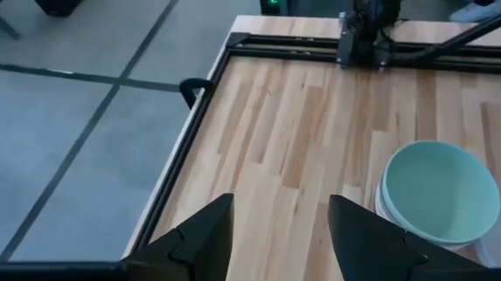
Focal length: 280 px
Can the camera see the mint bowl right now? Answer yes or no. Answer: Yes
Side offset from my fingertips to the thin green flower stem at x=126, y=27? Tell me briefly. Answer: I can't see the thin green flower stem here.
